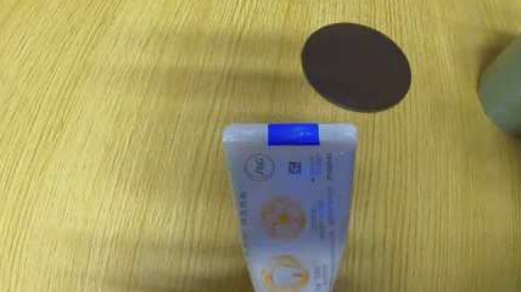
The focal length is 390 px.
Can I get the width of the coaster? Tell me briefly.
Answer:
The width across the coaster works out to 10.3cm.
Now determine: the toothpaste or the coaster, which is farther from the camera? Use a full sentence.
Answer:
Ranking the toothpaste and the coaster by depth, the farther comes out as the coaster.
